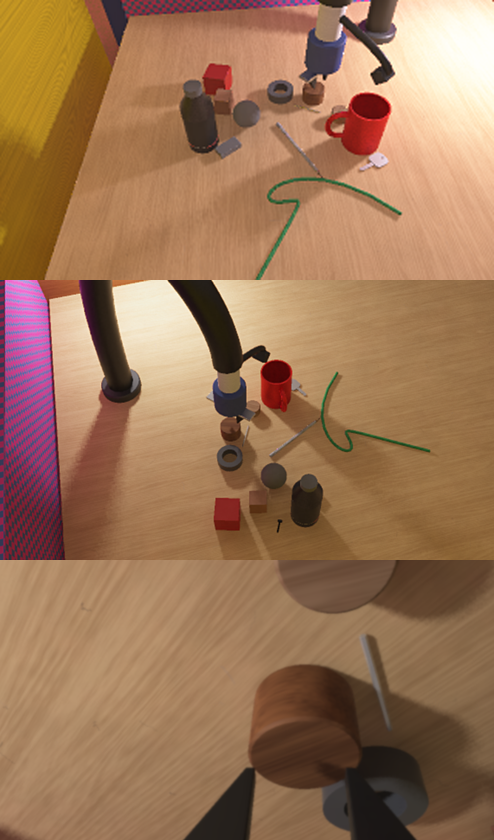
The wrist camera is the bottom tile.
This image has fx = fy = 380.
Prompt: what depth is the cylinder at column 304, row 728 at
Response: The distance between the lens and the cylinder at column 304, row 728 is 13.3 cm.

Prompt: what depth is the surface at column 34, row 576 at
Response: The distance between the lens and the surface at column 34, row 576 is 14.1 cm.

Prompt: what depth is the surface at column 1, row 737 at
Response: The distance between the lens and the surface at column 1, row 737 is 20.5 cm.

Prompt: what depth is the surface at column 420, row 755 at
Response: The distance between the lens and the surface at column 420, row 755 is 18.4 cm.

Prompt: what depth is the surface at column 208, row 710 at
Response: The distance between the lens and the surface at column 208, row 710 is 17.7 cm.

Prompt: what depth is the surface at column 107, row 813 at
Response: The distance between the lens and the surface at column 107, row 813 is 24.9 cm.

